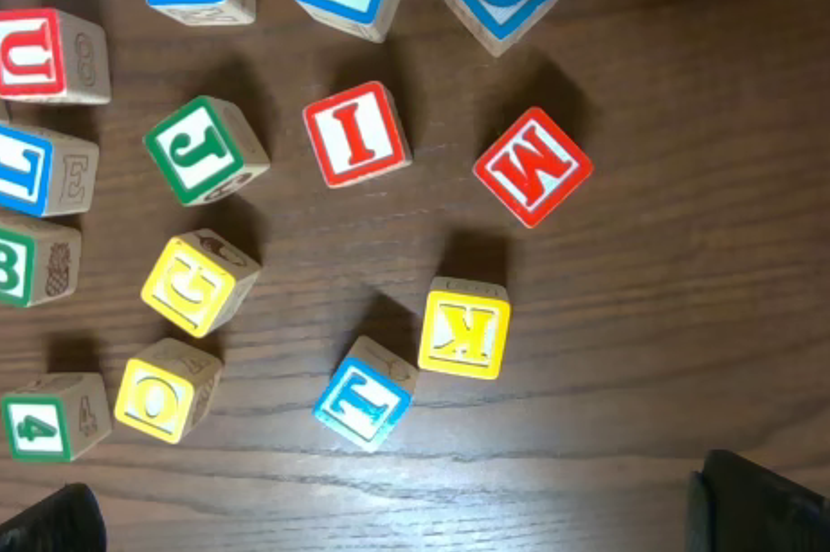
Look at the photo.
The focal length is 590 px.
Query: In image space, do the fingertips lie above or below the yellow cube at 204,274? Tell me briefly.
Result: The fingertips appear below the yellow cube at 204,274 in the photo.
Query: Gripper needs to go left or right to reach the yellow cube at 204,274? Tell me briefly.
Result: Going by the photo, left.
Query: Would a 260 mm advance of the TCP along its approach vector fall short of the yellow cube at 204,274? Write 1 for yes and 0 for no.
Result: 0
